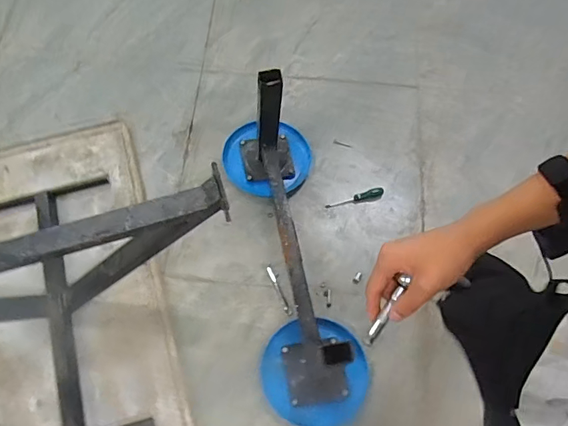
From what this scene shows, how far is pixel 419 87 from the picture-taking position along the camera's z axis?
1633 millimetres

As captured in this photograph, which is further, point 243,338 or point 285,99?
point 285,99

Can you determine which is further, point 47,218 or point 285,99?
point 285,99

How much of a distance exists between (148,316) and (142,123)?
68.3 centimetres

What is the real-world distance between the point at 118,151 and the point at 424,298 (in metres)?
1.287

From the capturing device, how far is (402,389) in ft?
4.009

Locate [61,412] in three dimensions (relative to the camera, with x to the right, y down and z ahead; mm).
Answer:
(-593, 532, 1130)

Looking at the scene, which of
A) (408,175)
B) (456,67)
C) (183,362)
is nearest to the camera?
(183,362)

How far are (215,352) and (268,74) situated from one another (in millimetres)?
768

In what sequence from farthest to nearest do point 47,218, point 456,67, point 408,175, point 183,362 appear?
point 456,67
point 408,175
point 47,218
point 183,362

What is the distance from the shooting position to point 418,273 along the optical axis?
43.0 cm

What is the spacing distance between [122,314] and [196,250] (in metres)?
0.284

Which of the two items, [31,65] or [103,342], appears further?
[31,65]

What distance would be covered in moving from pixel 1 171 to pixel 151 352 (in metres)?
0.794

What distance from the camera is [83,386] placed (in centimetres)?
117.3

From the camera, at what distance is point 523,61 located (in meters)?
1.739

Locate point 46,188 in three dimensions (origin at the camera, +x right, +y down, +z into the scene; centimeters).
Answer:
(-79.1, -8.0, 144.0)

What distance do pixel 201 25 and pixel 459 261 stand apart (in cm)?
157.4

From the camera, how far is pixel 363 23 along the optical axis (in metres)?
1.678

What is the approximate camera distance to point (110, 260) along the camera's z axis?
109.9 centimetres

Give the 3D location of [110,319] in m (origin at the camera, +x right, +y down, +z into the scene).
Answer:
(-0.503, 0.309, 1.245)

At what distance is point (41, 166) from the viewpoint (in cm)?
144.3

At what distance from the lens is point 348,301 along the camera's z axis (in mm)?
1297
